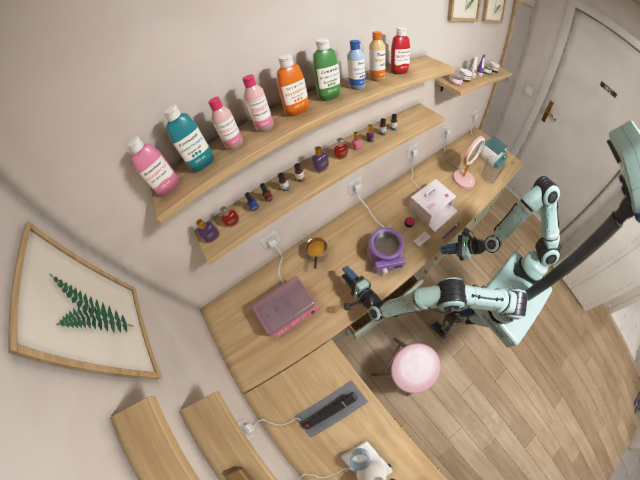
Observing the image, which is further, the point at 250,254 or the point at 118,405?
the point at 250,254

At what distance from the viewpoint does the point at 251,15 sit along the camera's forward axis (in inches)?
15.18

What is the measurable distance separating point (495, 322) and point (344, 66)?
1133mm

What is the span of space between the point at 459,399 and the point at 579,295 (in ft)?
5.172

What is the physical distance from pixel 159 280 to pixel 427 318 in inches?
69.06

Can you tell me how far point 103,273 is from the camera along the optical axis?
522 mm

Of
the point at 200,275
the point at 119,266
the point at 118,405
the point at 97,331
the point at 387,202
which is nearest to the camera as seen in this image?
the point at 118,405

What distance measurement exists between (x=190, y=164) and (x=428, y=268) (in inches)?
61.46

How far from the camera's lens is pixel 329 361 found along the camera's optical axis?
0.950 metres

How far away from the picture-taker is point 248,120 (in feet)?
2.009

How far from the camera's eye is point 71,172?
36.5 centimetres

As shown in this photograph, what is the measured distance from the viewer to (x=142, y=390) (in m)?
0.427

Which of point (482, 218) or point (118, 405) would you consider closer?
point (118, 405)

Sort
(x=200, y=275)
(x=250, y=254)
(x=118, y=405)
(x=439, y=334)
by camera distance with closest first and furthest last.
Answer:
1. (x=118, y=405)
2. (x=200, y=275)
3. (x=250, y=254)
4. (x=439, y=334)

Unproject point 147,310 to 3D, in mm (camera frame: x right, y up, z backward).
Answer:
(-594, -243, -685)

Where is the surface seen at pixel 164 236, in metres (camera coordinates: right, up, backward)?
(-0.513, 0.012, -0.706)

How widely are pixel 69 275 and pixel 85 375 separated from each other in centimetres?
25.1

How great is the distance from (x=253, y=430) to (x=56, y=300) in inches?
30.84

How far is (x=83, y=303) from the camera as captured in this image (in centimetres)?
39.0

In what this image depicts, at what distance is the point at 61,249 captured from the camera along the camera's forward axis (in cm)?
37.7

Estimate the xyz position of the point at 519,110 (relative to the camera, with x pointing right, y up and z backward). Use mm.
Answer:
(1804, 1171, -1502)

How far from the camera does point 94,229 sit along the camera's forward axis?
1.656ft

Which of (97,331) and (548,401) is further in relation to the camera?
(548,401)
